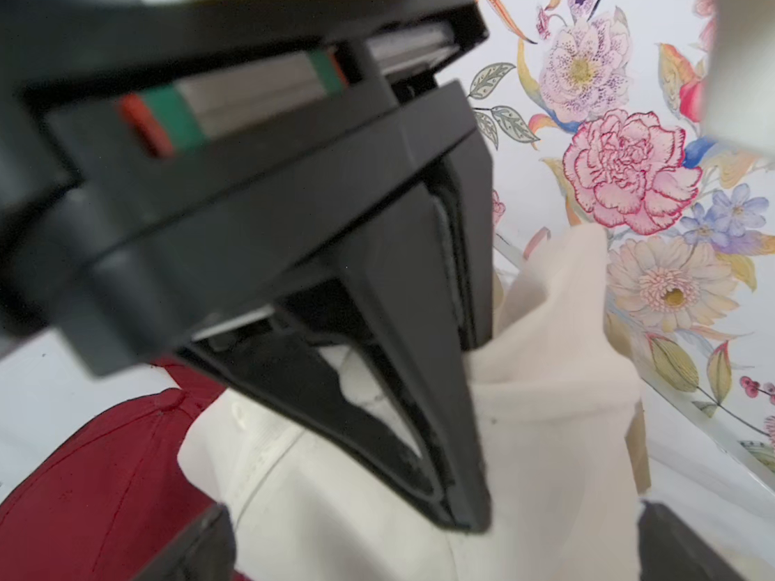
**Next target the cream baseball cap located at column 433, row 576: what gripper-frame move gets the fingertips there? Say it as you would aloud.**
one millimetre to the left; twenty-four millimetres down; seven millimetres forward

